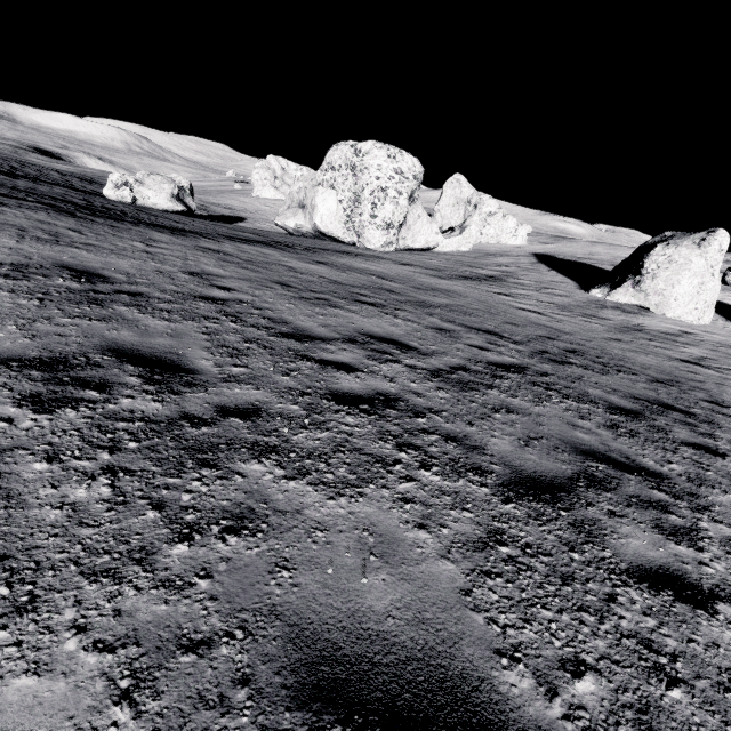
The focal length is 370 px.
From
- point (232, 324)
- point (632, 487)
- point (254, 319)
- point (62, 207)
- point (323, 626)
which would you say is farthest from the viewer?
point (62, 207)

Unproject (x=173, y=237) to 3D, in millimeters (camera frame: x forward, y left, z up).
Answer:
(12805, 6742, 4502)

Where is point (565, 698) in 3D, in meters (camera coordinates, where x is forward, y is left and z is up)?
(1.89, -1.04, -1.72)

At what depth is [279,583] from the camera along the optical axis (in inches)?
82.7

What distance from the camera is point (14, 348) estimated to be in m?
3.79

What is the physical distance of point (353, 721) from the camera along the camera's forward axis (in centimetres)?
160

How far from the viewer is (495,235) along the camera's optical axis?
41188 mm

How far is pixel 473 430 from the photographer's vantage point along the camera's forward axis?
446 centimetres

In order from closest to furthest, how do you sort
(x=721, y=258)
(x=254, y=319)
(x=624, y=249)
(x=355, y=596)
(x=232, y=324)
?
(x=355, y=596) → (x=232, y=324) → (x=254, y=319) → (x=721, y=258) → (x=624, y=249)

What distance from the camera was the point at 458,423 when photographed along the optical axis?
4.54 metres

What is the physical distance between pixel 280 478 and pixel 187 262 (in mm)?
8459

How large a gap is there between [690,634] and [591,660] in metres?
0.94

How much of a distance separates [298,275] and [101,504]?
9659 millimetres

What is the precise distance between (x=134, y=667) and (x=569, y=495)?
3656 mm

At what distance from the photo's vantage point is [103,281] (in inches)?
254

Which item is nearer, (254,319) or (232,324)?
(232,324)

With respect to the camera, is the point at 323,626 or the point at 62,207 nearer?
the point at 323,626

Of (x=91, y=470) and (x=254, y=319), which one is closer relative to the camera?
(x=91, y=470)

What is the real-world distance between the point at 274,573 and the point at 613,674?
2.01 m

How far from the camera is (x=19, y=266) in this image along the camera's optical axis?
6199 millimetres

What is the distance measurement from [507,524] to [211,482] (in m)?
2.37

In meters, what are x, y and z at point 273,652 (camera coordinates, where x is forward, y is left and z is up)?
(1.77, 0.45, -1.39)

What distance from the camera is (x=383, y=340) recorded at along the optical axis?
23.0ft
